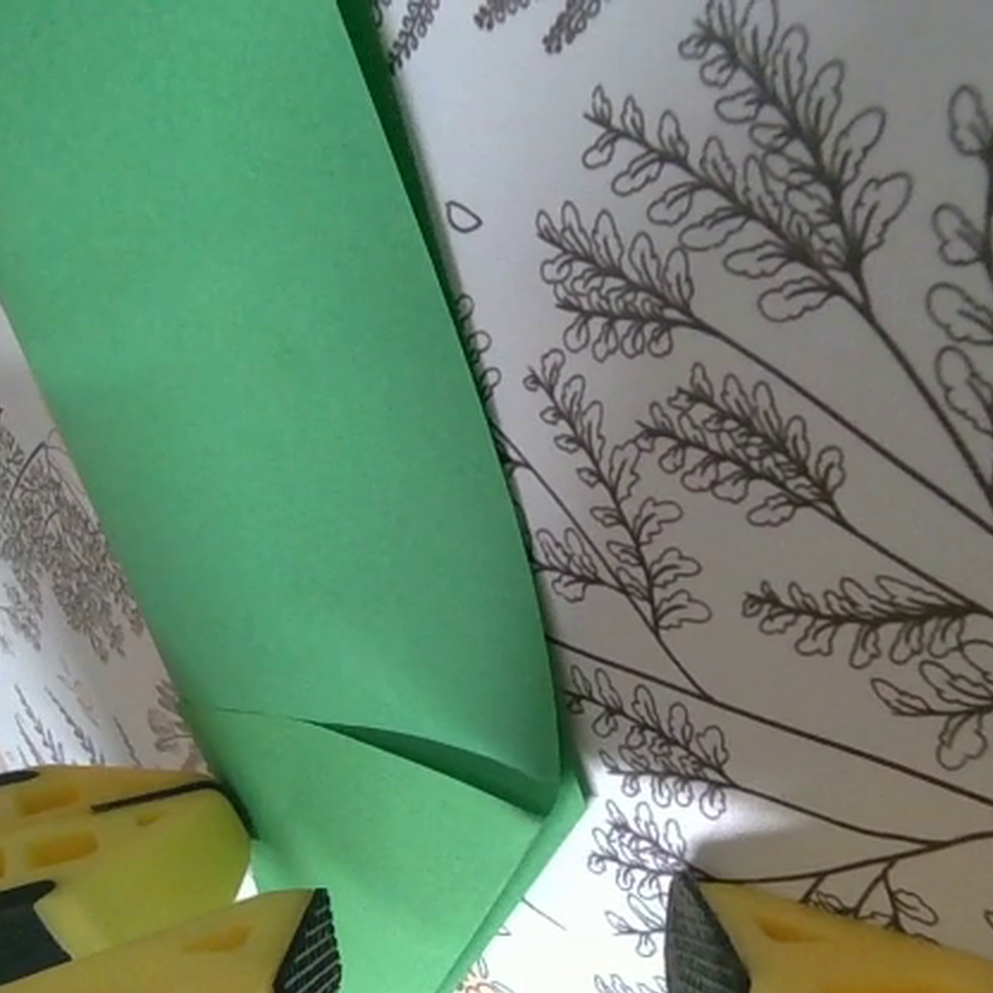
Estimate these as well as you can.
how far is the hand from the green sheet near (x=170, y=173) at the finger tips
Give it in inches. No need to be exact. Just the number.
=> 4
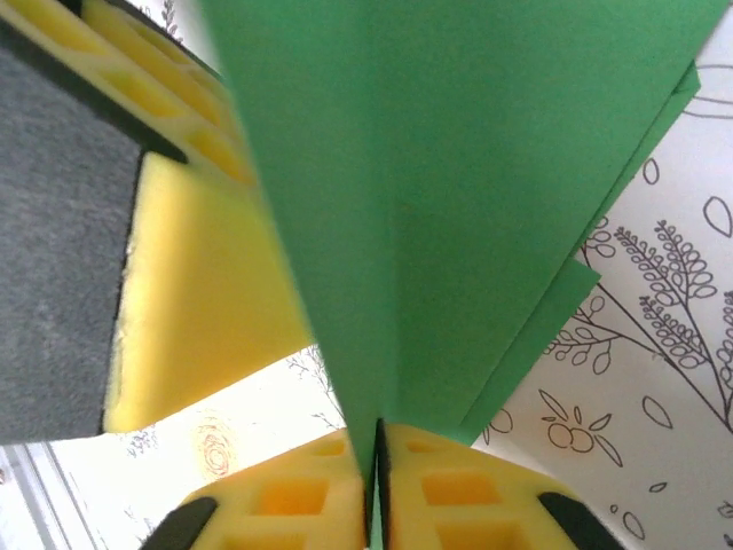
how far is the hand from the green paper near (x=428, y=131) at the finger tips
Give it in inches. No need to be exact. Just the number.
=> 3
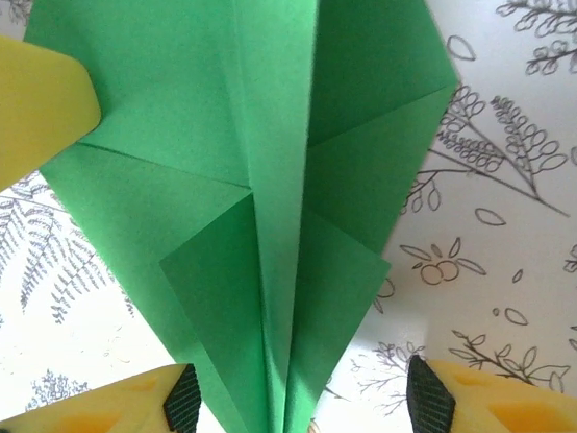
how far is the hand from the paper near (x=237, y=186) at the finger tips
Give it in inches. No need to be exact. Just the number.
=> 2
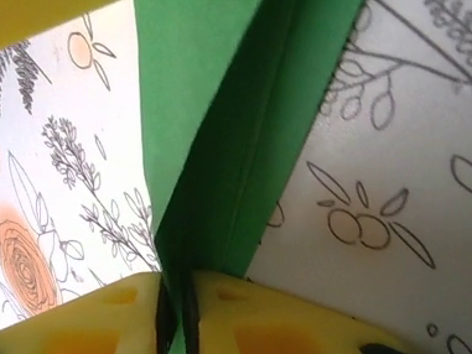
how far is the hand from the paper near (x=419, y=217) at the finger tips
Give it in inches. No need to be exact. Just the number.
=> 2
